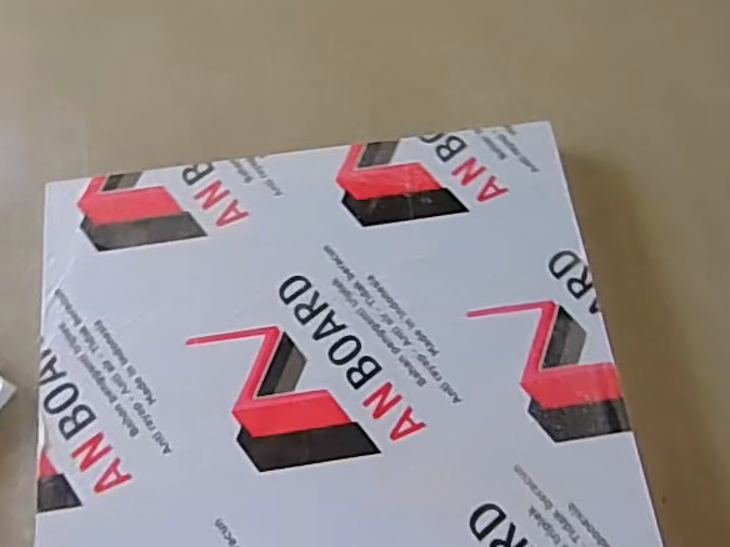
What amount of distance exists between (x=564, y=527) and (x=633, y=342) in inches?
6.94

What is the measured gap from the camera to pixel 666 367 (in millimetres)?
608

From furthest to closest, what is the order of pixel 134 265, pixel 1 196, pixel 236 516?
pixel 1 196 > pixel 134 265 > pixel 236 516

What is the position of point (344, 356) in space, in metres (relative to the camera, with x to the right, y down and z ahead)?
(-0.017, 0.071, 0.601)

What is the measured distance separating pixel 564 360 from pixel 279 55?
42.9cm

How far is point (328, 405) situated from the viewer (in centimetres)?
58.5

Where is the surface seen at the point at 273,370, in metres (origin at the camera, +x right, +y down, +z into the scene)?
(-0.076, 0.082, 0.599)

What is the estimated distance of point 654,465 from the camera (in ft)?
1.941

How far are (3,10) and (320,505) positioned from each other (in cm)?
62.0

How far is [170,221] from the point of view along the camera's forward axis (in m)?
0.653

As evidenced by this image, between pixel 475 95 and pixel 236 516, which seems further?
pixel 475 95

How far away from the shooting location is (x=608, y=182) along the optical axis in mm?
704

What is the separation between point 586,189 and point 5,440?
56.9 centimetres

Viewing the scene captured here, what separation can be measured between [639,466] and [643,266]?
7.56 inches

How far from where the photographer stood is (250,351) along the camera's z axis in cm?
60.5

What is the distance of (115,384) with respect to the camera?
1.954ft

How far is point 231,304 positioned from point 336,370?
0.108 metres

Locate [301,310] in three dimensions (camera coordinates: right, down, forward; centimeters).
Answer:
(-5.3, 3.4, 61.9)

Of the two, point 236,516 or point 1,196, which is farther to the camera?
point 1,196

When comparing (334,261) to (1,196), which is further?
(1,196)

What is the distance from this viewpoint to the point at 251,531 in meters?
0.544

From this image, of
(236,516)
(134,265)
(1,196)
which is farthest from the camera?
(1,196)

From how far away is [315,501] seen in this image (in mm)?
553
